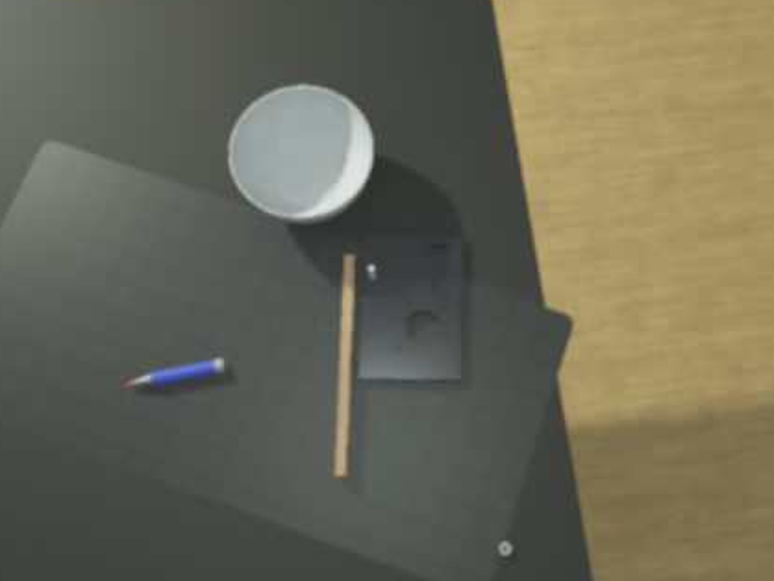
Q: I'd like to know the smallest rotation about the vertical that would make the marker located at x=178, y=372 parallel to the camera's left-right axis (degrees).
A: 11
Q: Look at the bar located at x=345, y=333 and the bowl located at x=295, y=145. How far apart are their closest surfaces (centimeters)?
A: 4.2
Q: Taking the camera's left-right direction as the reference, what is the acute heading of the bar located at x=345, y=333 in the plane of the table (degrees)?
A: 88
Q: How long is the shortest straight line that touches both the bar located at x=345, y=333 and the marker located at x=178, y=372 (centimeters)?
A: 11.5
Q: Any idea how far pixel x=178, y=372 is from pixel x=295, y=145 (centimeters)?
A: 27.1
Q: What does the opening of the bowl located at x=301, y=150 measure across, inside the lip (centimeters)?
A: 14.0
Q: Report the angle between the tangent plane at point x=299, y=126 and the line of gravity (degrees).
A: 40
